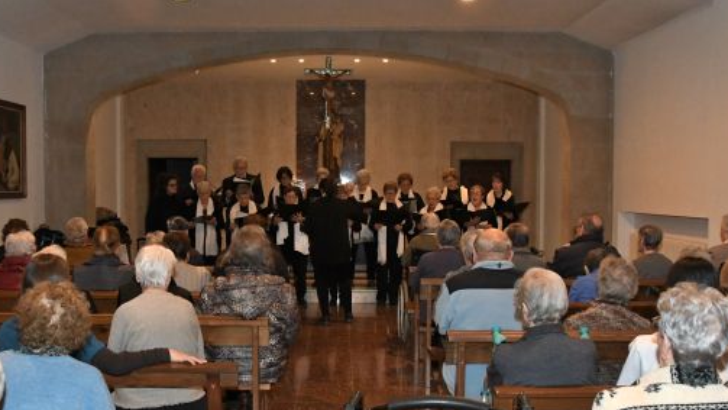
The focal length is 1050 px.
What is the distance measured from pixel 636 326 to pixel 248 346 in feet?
6.85

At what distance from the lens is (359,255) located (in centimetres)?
1620

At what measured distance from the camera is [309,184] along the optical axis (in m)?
19.6

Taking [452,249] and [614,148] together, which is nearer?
[452,249]

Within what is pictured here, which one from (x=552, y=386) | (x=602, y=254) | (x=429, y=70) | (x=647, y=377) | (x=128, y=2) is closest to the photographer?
(x=647, y=377)

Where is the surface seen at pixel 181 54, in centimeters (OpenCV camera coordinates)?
(-233, -192, 1336)

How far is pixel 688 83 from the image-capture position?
11.0 metres

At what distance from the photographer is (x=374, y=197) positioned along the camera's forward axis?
13402mm

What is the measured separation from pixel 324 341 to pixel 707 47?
472 cm

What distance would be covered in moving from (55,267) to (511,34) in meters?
9.48

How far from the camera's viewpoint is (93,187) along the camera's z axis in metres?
14.1

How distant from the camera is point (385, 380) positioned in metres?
8.33

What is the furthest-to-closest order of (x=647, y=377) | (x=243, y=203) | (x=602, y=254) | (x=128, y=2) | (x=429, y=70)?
(x=429, y=70) > (x=243, y=203) > (x=128, y=2) > (x=602, y=254) > (x=647, y=377)

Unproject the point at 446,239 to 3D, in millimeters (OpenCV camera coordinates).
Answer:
(705, 298, 9028)

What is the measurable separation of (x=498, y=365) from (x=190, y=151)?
16.1m

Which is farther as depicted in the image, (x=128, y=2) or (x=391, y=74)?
(x=391, y=74)

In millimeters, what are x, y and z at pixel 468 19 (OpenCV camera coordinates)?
(1229, -2189, 12556)

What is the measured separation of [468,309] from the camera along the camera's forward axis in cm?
604

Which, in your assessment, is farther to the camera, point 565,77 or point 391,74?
point 391,74

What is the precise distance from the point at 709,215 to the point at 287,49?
5.71m

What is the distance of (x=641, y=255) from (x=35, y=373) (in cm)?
576

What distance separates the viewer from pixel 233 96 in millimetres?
19741

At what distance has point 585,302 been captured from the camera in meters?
6.64
